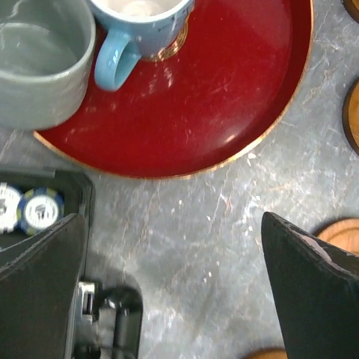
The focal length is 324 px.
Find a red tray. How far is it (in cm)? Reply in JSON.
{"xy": [212, 97], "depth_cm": 31.8}
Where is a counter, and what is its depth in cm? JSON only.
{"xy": [206, 187], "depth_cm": 32.0}
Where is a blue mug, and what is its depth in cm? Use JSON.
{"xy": [141, 22], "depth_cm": 21.0}
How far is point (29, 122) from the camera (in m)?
0.259
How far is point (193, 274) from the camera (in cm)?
32.0
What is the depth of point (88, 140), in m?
0.308
